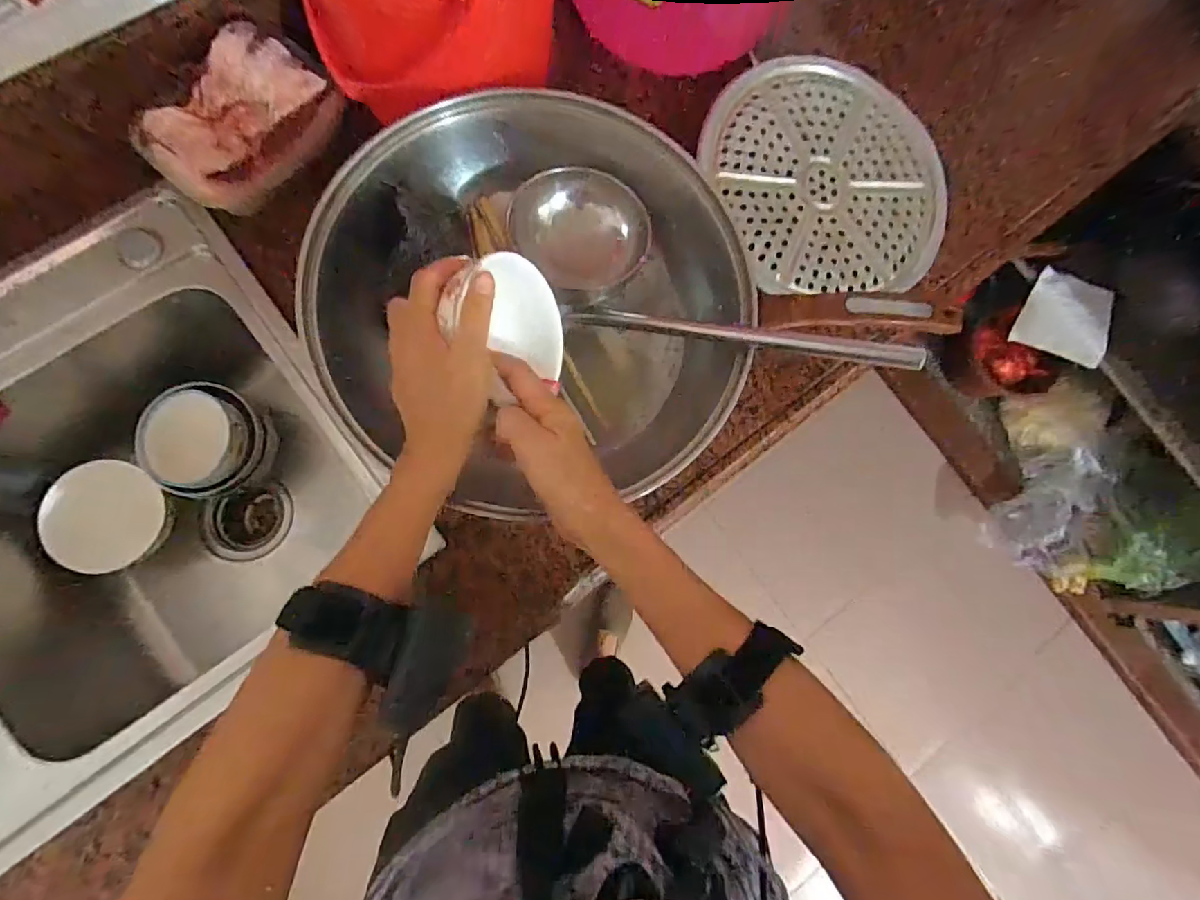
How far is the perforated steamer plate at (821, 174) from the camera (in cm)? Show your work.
Endpoints: (699, 168), (944, 170)
Real size ≈ 24.7 cm
Size in the image = √((944 - 699)² + (170 - 168)²) = 245 px
Focal length ≈ 540 px
Distance = focal length · real size / size in the image = 540 · 24.7 / 245 = 54.4 cm
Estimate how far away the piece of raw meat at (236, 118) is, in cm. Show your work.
Endpoints: (300, 51), (174, 186)
Real size ≈ 15.8 cm
Size in the image = √((300 - 174)² + (186 - 51)²) = 185 px
Distance = focal length · real size / size in the image = 540 · 15.8 / 185 = 46.1 cm
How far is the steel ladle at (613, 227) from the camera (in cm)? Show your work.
Endpoints: (549, 169), (913, 369)
Real size ≈ 34.0 cm
Size in the image = √((913 - 549)² + (369 - 169)²) = 415 px
Distance = focal length · real size / size in the image = 540 · 34.0 / 415 = 44.2 cm
